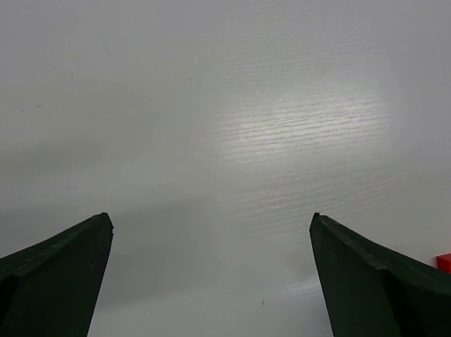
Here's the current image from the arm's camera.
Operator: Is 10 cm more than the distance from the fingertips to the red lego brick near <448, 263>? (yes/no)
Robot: No.
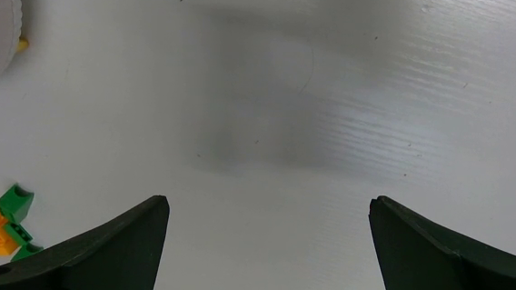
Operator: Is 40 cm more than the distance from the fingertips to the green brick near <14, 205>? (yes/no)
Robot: Yes.
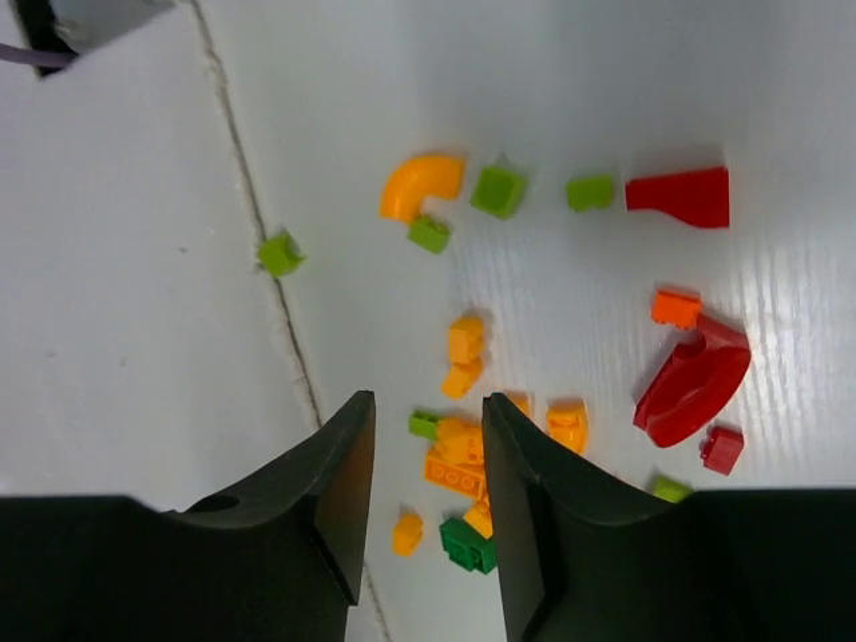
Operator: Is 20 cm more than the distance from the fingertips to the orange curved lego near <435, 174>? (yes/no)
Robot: Yes.
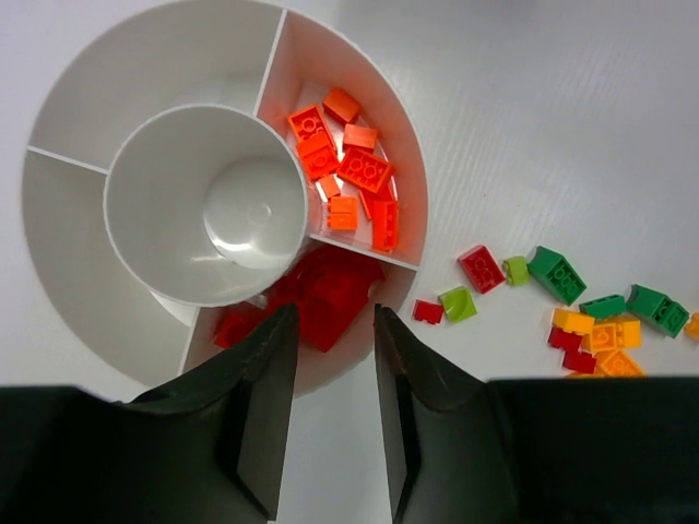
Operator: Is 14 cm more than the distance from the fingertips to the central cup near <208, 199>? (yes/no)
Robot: Yes.
